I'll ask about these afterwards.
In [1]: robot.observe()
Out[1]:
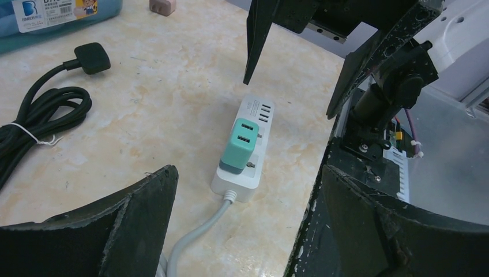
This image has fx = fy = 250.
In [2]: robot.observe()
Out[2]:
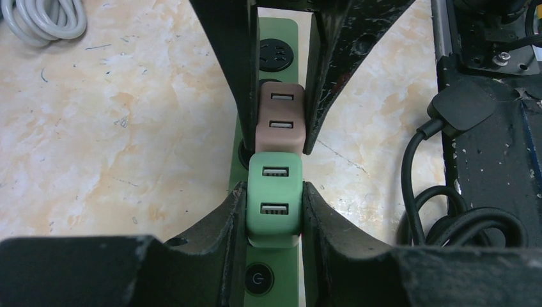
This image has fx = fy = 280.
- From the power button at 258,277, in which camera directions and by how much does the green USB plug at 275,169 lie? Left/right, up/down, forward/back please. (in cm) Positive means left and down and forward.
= -0.9, -6.1, -2.0
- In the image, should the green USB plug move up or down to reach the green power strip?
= down
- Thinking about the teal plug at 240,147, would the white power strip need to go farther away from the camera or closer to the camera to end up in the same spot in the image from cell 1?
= closer
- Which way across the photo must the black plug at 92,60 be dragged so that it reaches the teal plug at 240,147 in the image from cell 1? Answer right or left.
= right
